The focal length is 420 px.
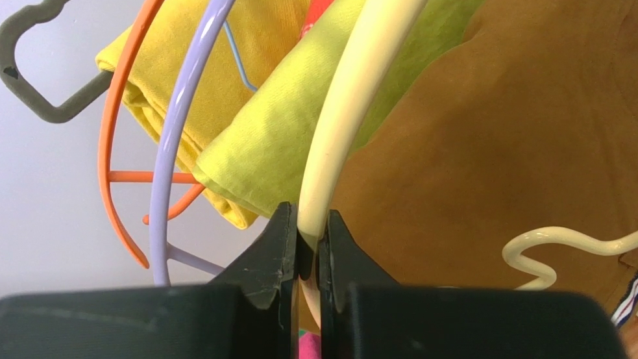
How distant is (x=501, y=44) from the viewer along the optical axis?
0.201m

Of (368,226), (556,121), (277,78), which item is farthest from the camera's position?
(277,78)

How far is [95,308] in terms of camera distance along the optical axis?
0.109 feet

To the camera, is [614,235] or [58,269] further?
[58,269]

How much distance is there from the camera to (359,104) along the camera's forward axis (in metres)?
0.086

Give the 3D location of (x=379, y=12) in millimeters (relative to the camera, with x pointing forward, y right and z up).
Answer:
(75, 11, 30)

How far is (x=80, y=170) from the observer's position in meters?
0.593

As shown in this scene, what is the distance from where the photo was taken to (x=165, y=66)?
0.987ft

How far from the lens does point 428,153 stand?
199 millimetres

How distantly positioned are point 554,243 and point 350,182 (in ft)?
0.455

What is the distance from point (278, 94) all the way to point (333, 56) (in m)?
0.040

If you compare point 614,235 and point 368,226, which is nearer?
point 368,226

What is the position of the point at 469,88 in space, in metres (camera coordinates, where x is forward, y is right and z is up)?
(0.198, 0.071, 0.043)

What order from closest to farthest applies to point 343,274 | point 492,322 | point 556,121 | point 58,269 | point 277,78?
point 492,322 < point 343,274 < point 556,121 < point 277,78 < point 58,269

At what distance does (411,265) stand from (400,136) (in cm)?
6.8

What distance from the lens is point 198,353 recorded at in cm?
3.2

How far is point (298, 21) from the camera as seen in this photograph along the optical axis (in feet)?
1.264

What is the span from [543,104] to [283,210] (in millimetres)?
156

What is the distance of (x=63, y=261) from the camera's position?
660 mm

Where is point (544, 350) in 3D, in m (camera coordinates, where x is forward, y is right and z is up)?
(0.031, 0.017, -0.013)

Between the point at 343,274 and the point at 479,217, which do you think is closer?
the point at 343,274

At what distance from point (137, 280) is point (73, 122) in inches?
12.35
